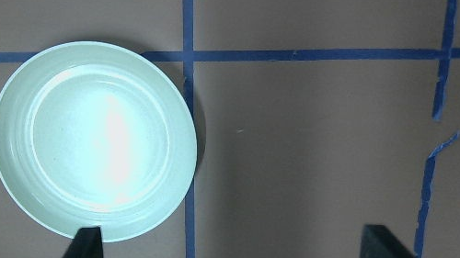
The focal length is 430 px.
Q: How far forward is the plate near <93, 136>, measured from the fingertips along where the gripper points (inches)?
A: 10
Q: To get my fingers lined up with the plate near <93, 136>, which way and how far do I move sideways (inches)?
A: left 5
